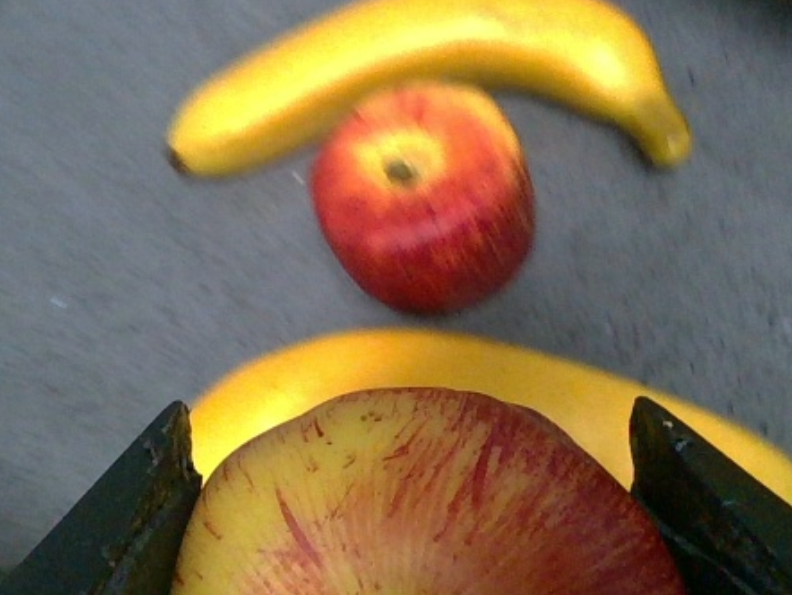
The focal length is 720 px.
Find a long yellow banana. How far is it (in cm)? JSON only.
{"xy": [493, 27], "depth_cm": 25.5}
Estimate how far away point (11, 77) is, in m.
0.37
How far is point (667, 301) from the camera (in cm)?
22.9
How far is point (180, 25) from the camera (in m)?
0.36
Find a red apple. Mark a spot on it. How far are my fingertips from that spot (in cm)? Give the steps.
Where the fingertips would meet: pixel (393, 412), depth ≈ 10.2 cm
Red apple: pixel (421, 180), depth ≈ 20.3 cm
Ahead = object depth - fingertip depth = 20.3 - 10.2 = 10.1 cm
Right of the fingertips ≈ 1.7 cm
Down from the fingertips ≈ -4.4 cm
Straight-line distance = sqrt(ahead^2 + right^2 + down^2) = sqrt(10.1^2 + 1.7^2 + (-4.4)^2) = 11.1 cm
